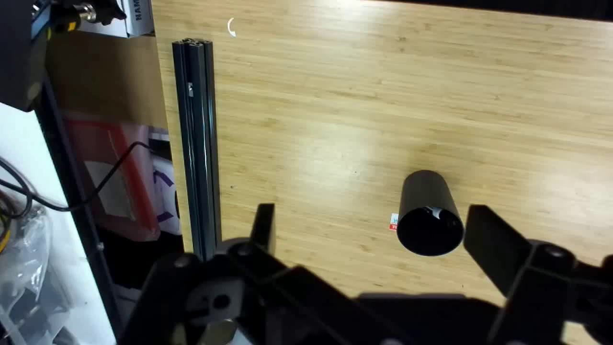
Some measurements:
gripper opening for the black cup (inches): 3.4
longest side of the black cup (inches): 5.3
